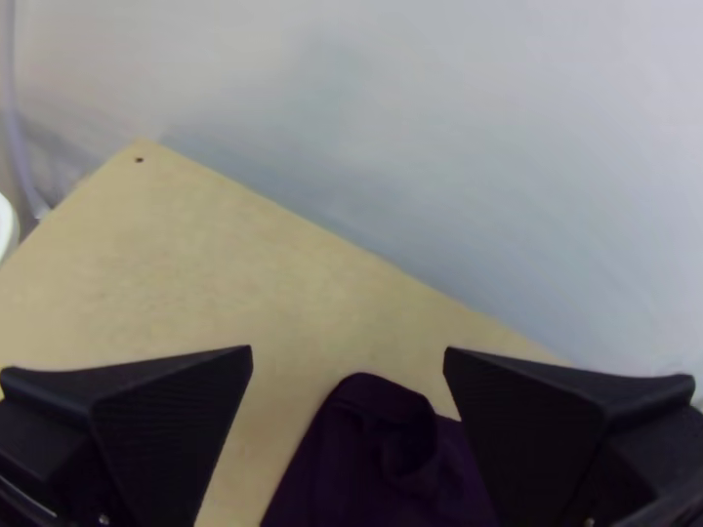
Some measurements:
pixel (272, 305) distance to camera = 21.8 cm
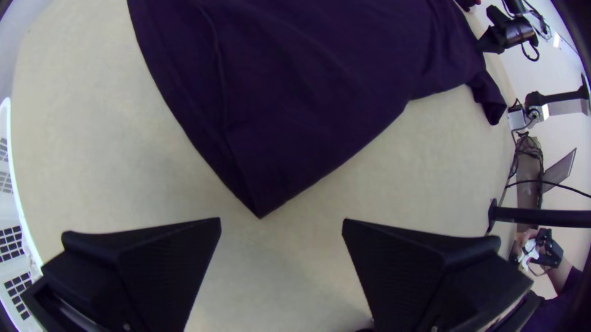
pixel (191, 218) distance to camera = 14.6 cm
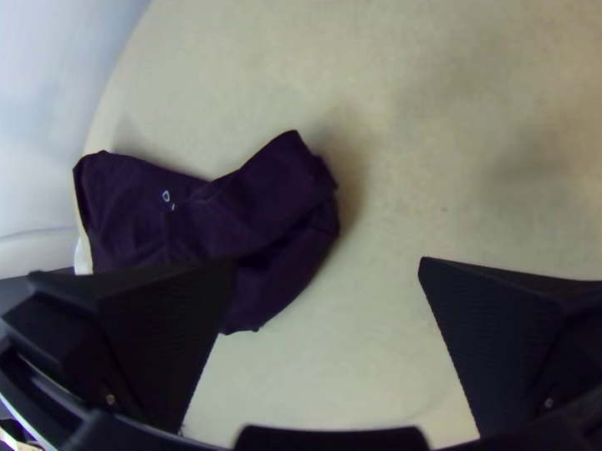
pixel (135, 66) distance to camera = 34.7 cm
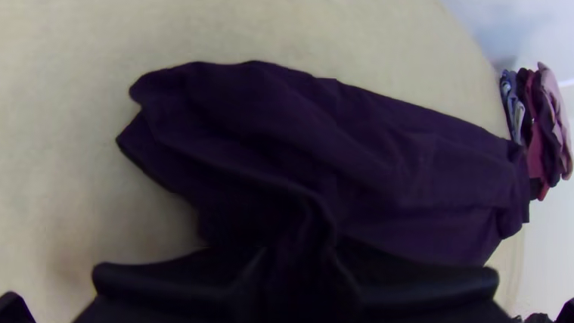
pixel (91, 130) distance to camera = 7.9 cm
